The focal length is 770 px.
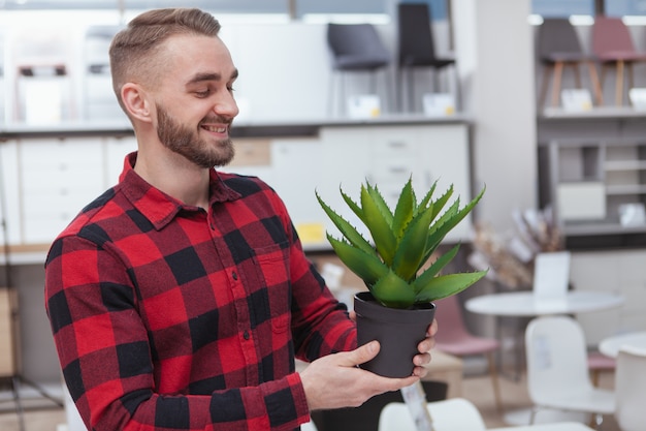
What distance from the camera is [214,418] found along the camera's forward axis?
43.8 inches

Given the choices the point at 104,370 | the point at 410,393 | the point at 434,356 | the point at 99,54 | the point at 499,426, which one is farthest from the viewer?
the point at 99,54

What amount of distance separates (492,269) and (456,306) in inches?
22.1

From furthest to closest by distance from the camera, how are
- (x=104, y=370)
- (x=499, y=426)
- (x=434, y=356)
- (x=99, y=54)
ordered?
(x=99, y=54) > (x=499, y=426) > (x=434, y=356) > (x=104, y=370)

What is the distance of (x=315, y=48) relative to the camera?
674 cm

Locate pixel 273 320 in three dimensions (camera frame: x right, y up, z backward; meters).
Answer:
(-0.09, -0.18, -1.33)

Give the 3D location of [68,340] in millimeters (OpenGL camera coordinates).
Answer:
(-376, -184, -1135)

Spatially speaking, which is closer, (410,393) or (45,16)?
(410,393)

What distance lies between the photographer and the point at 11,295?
19.0 ft

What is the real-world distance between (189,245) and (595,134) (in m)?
6.61

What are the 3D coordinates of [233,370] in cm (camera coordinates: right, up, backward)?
(-15, -25, -126)

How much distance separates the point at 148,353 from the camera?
3.78 feet

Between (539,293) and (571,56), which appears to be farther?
(571,56)

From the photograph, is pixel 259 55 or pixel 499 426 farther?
pixel 259 55

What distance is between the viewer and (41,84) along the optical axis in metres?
6.11

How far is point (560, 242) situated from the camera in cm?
607

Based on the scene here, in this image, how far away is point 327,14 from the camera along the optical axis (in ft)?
22.9

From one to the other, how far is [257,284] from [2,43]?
5649 millimetres

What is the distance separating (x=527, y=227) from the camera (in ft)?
20.2

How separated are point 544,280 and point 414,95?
2429 millimetres

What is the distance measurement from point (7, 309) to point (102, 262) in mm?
5015

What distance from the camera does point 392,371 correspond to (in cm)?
110

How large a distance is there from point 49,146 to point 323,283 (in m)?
4.94
